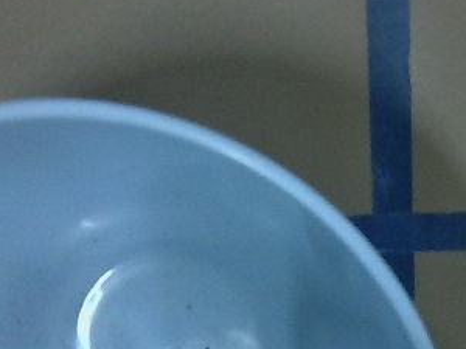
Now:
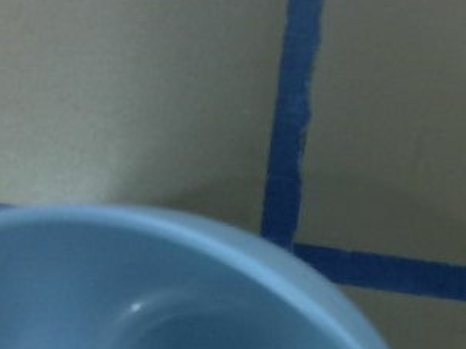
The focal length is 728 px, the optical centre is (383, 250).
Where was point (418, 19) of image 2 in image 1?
out of view
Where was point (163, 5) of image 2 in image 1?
out of view
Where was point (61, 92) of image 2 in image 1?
out of view
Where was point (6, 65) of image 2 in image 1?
out of view
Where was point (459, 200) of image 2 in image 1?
out of view
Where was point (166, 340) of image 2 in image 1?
out of view
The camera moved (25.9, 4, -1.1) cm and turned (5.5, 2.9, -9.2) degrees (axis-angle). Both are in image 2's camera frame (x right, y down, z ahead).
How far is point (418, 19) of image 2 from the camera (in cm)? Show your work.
Match in image 1: out of view, so can't triangulate
Estimated depth ≈ 18.9 cm
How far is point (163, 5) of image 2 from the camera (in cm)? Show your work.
Match in image 1: out of view, so can't triangulate
Estimated depth ≈ 18.9 cm
